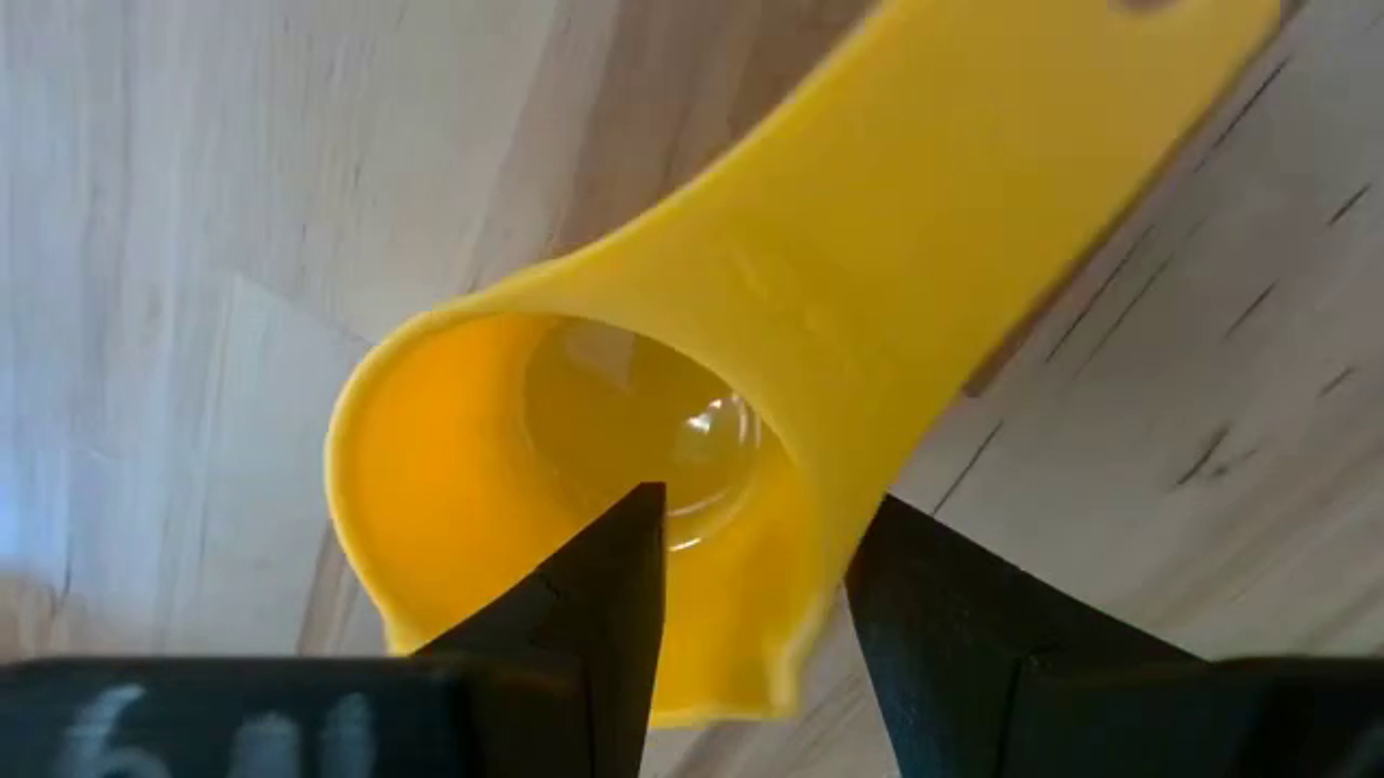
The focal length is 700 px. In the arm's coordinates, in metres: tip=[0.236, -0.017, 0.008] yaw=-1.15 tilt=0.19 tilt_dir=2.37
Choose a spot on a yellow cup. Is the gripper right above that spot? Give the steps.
Yellow cup: pixel (727, 357)
Going straight down, the gripper lands at: (767, 480)
Error right in the picture ≈ -0.004 m
Error up in the picture ≈ 0.033 m
Picture right, in the arm's axes = (cos(yaw), sin(yaw)) = (cos(-1.15), sin(-1.15)) = (0.408, -0.913)
Picture up, in the arm's axes = (-sin(yaw), cos(yaw)) = (0.913, 0.408)
Move = error right · picture right + error up · picture up = -0.004 · (0.408, -0.913) + 0.033 · (0.913, 0.408) = (0.028, 0.017) m
Goal = tip + move = (0.236, -0.017) + (0.028, 0.017) = (0.264, 0.000) m
Length of the move = √(0.028² + 0.017²) = 0.033 m
Lined up (within 0.02 m)? 0.033 ≥ 0.02, so no
